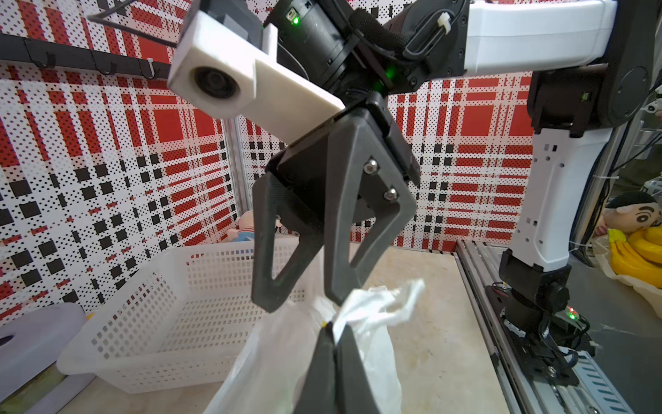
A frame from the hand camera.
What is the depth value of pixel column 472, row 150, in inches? Around 24.9 in
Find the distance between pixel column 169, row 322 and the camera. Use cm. Around 46.3 cm
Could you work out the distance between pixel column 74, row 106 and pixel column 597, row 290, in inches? Around 43.3 in
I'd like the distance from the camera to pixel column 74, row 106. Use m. Around 0.418 m
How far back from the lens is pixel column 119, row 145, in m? Around 0.493 m
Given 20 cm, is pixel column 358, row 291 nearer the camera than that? Yes
